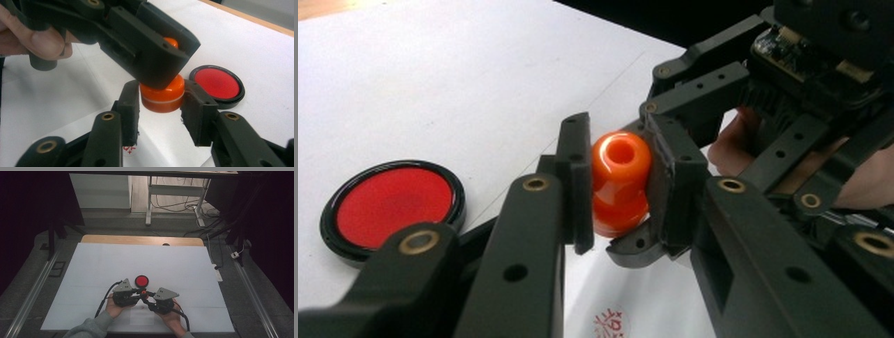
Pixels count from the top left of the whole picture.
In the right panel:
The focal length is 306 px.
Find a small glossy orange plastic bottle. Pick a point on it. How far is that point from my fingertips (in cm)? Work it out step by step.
Where the fingertips would meet: pixel (609, 156), depth ≈ 10.8 cm
Small glossy orange plastic bottle: pixel (620, 185), depth ≈ 9.7 cm
Ahead = object depth - fingertip depth = 9.7 - 10.8 = -1.1 cm
Right of the fingertips ≈ 0.3 cm
Down from the fingertips ≈ 1.0 cm
Distance = √(ahead² + right² + down²) = √((-1.1)² + 0.3² + 1.0²) = 1.5 cm
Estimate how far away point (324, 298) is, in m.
0.141
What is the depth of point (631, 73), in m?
0.350
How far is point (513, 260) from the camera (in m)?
0.054
